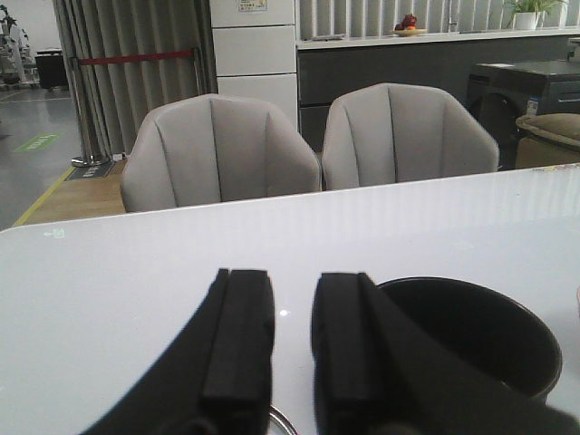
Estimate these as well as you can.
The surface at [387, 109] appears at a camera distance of 1282 mm.
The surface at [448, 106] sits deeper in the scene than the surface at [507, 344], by 841 mm.
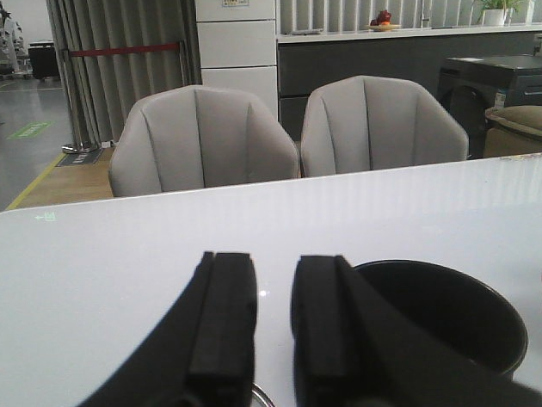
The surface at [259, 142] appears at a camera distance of 1158 mm.
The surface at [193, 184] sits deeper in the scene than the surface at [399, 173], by 246 mm.
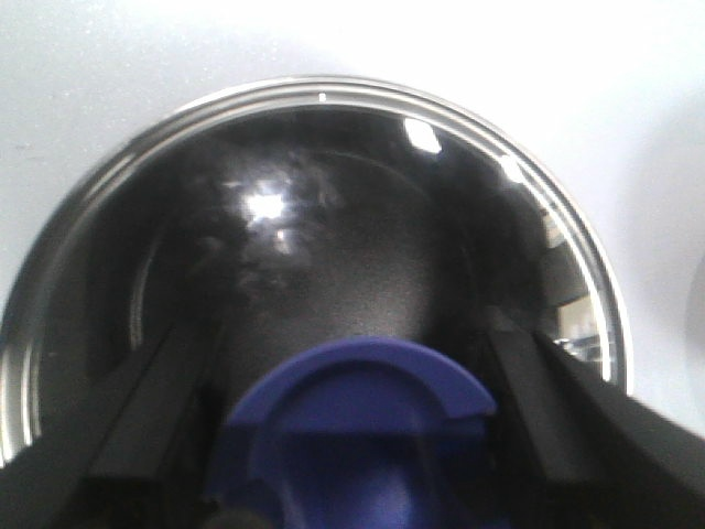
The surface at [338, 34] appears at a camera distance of 226 mm.
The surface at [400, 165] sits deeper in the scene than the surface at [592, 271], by 66 mm.
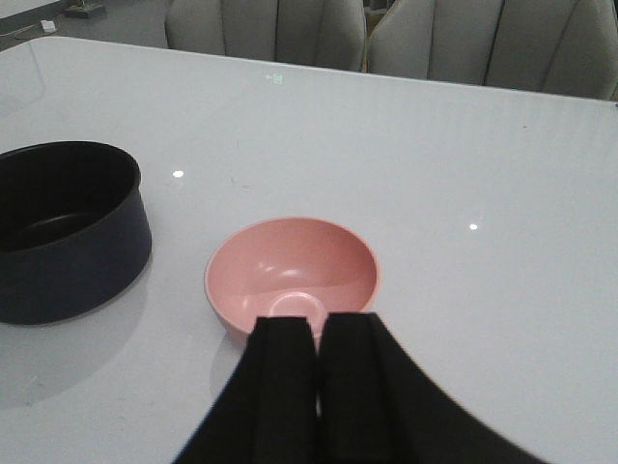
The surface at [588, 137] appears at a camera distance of 648 mm.
